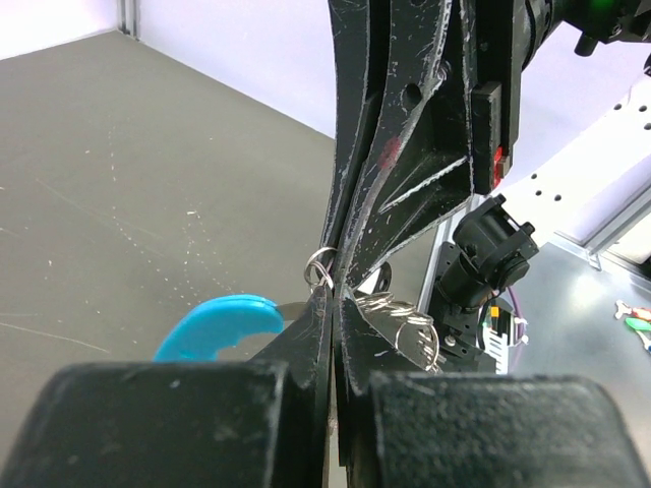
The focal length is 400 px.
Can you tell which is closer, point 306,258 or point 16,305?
point 16,305

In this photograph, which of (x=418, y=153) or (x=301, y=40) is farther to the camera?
(x=301, y=40)

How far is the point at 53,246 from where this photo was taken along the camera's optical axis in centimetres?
40.9

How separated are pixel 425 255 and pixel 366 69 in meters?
0.466

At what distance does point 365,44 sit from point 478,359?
42.6 cm

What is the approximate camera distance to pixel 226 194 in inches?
21.42

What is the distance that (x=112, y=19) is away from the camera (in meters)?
0.778

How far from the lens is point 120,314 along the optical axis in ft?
1.257

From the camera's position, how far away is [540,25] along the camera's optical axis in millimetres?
176

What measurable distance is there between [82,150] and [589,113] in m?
0.754

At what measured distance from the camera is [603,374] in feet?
1.761

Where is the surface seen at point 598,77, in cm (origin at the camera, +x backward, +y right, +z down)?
(-59.5, 40.6, -25.3)

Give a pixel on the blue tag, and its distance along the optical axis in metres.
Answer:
[219,320], 0.159 metres

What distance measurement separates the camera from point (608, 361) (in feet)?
1.835

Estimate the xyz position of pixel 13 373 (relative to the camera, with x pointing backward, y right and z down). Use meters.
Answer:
(-0.321, -0.259, 0.105)

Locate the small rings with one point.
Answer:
(320,270)

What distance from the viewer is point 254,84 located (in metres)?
0.782

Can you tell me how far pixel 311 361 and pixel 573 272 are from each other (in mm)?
740

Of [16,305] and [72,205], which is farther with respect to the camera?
[72,205]
